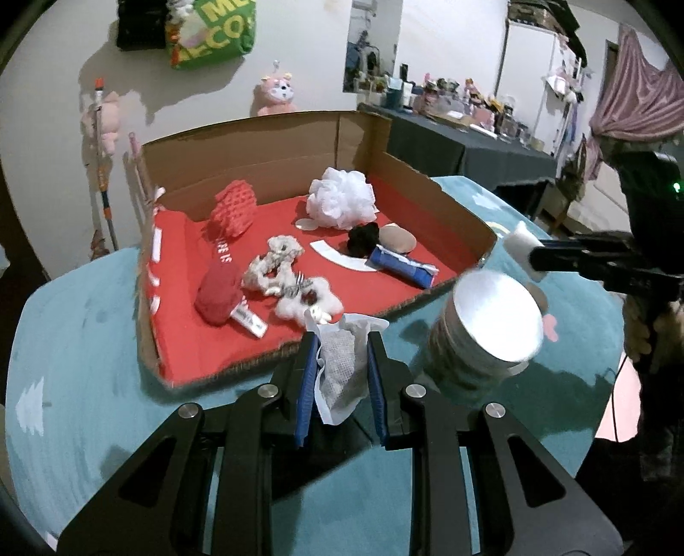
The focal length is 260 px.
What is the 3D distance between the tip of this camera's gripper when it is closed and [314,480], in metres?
0.12

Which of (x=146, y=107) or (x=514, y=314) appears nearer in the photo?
(x=514, y=314)

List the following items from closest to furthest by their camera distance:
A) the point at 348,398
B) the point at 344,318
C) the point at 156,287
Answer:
the point at 348,398 < the point at 344,318 < the point at 156,287

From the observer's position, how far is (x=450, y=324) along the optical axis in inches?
4.52

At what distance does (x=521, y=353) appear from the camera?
0.09 metres

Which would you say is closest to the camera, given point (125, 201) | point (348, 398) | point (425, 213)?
point (348, 398)

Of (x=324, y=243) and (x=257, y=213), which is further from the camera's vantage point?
(x=257, y=213)

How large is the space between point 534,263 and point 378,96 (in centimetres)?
122.3

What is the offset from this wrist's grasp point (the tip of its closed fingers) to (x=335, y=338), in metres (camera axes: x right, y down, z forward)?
(-0.002, -0.005, -0.011)

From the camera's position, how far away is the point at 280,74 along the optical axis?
860 mm

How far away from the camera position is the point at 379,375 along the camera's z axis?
0.292 ft

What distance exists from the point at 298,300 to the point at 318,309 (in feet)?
0.08

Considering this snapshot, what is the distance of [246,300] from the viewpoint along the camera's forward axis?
0.25m

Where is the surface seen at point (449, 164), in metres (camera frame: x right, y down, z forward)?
(0.378, -0.375, 0.796)

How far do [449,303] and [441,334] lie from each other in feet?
0.06

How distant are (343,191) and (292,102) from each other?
3.104ft

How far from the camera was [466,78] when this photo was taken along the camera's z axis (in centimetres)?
124.1

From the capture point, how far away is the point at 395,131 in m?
0.97

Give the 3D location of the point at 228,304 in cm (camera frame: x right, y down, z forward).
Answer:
(-9.8, 2.7, 21.9)

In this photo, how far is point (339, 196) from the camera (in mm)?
320

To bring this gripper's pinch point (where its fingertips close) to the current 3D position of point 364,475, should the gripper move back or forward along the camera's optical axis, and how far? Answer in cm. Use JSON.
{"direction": "forward", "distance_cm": 2.0}

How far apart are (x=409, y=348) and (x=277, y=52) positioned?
116.5cm

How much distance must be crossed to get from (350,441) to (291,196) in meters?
0.35

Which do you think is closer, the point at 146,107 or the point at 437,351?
the point at 437,351

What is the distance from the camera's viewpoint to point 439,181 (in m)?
0.53

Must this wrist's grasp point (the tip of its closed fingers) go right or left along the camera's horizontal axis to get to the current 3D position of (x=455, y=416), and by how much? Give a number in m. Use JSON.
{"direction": "right", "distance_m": 0.037}

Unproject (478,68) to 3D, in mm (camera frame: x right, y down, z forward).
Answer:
(946, -1398, 1207)
